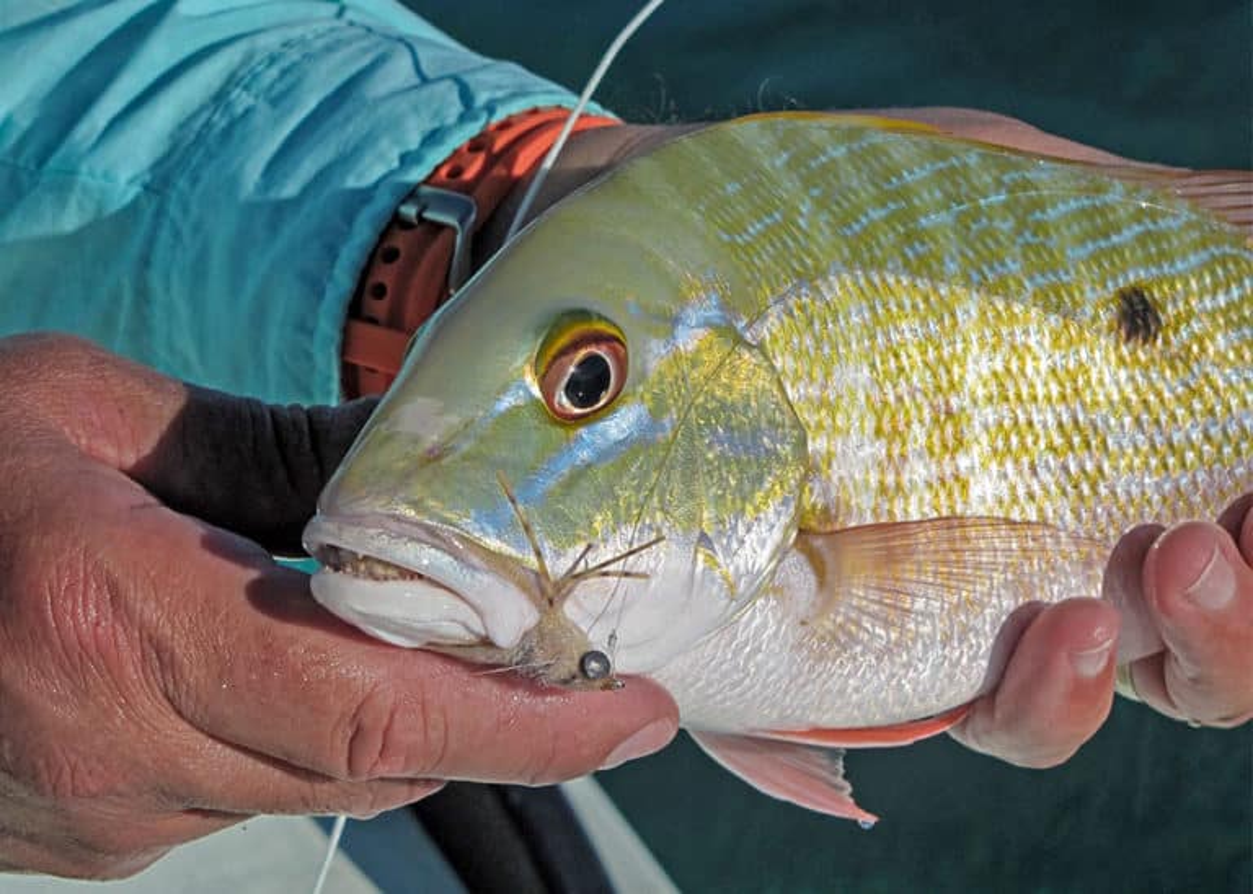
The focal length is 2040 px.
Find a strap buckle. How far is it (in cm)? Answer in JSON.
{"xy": [446, 217], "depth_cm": 39.9}
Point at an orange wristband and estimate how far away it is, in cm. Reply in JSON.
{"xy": [431, 243], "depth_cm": 40.2}
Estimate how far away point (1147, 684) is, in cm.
39.7
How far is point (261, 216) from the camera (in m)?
0.41
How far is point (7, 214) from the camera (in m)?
0.43
